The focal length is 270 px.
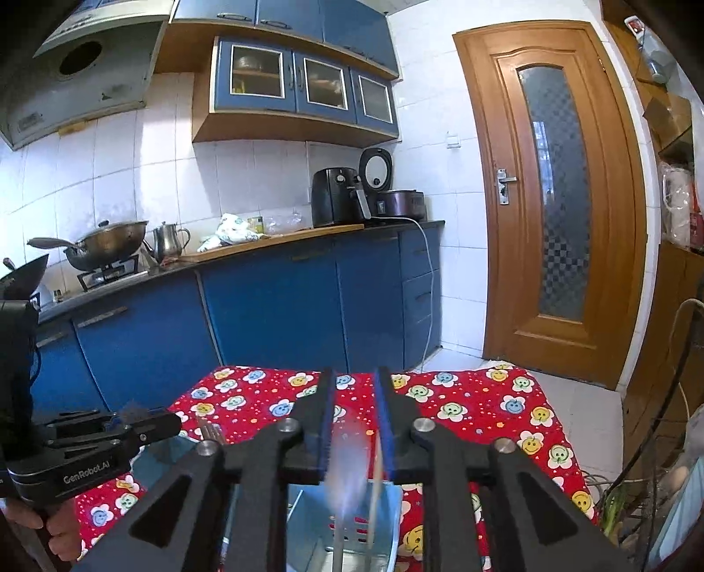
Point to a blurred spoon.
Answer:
[348, 458]

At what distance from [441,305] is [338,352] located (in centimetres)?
82.2

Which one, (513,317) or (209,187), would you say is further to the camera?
(513,317)

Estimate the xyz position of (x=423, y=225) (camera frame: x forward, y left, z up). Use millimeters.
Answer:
(1258, -347, 397)

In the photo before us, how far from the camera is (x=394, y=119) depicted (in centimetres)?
131.2

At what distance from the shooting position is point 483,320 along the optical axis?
1390mm

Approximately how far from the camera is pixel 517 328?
48.24 inches

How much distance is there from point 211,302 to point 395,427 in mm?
687

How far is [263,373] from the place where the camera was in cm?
45.1

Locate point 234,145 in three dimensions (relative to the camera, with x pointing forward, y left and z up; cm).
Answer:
(102.5, 56.2, 75.9)

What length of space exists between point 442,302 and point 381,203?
0.677m

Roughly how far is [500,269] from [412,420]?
136.3 cm

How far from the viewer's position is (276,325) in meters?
0.800

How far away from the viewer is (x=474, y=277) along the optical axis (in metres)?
1.355

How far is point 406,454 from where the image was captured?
69mm

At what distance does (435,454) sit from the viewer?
63 millimetres

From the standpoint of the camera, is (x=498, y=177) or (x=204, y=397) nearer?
(x=204, y=397)

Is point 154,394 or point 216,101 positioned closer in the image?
point 154,394
